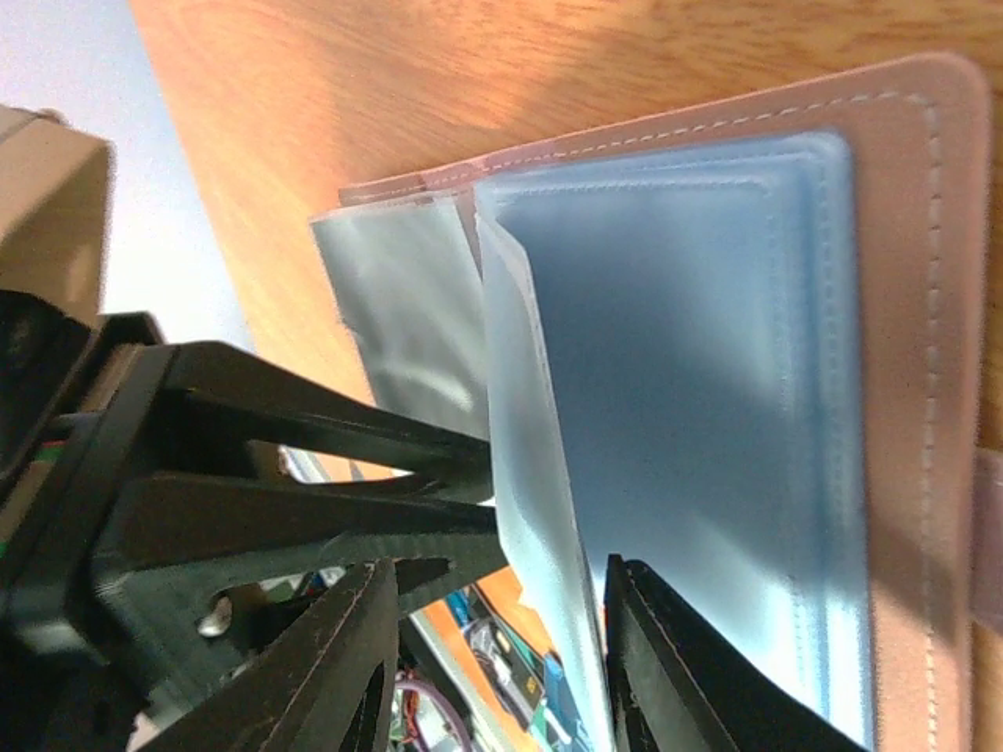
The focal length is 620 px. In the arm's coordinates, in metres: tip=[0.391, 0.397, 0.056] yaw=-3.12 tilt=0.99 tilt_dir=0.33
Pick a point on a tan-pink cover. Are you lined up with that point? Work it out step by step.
Tan-pink cover: pixel (911, 116)
Where the gripper would land, going straight down: (561, 552)
Offset right in the image ≈ 0.014 m
Offset up in the image ≈ 0.068 m
Image right, in the arm's axes = (cos(yaw), sin(yaw)) = (cos(-3.12), sin(-3.12)) = (-1.000, -0.022)
Image up, in the arm's axes = (-sin(yaw), cos(yaw)) = (0.022, -1.000)
Move = offset right × image right + offset up × image up = 0.014 × (-1.000, -0.022) + 0.068 × (0.022, -1.000) = (-0.013, -0.068) m
New position = tip + move = (0.391, 0.397) + (-0.013, -0.068) = (0.378, 0.329) m
Distance to move = √((-0.013)² + (-0.068)²) = 0.069 m
Lined up (within 0.02 m)? 0.069 ≥ 0.02, so no
